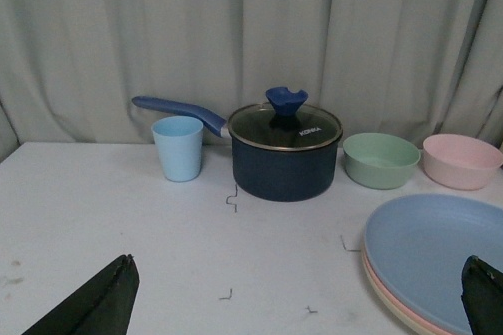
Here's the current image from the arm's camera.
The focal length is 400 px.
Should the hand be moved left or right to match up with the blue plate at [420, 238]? right
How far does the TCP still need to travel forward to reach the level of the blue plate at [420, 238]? 308 millimeters
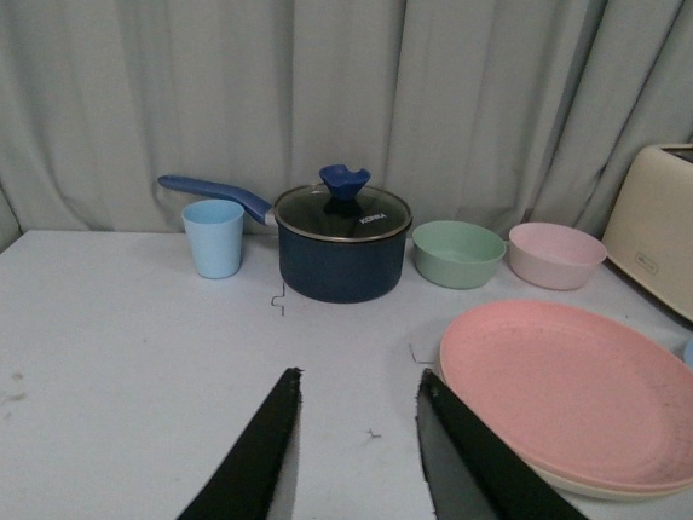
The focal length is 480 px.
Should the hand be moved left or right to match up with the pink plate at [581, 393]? right
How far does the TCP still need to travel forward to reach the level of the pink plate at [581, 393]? 250 millimeters
